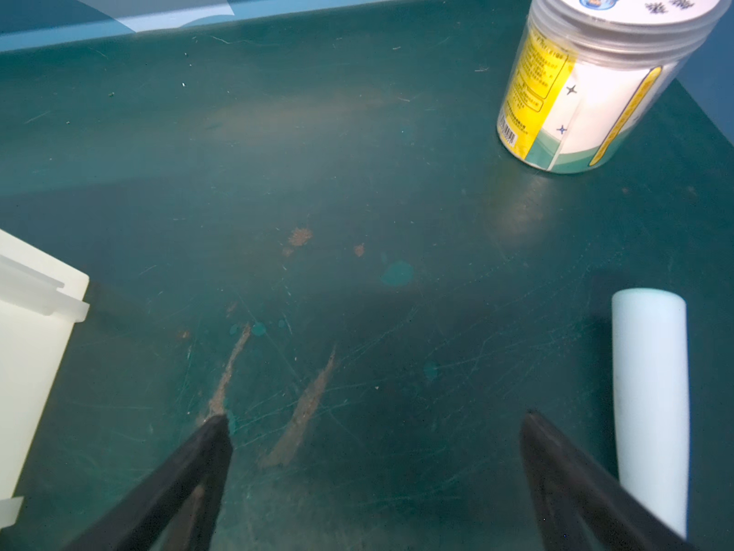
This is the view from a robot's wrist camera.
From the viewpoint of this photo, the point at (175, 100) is 271 millimetres away.
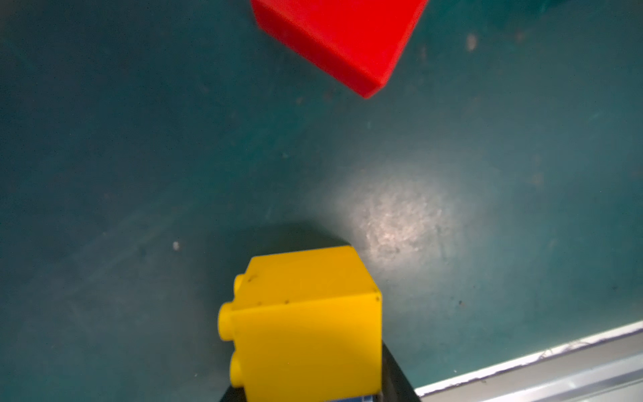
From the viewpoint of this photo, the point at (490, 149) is 82 millimetres away.
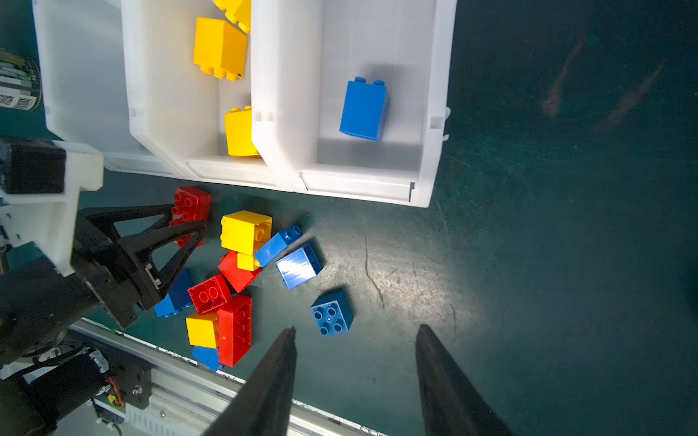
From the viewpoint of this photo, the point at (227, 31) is 225 millimetres away.
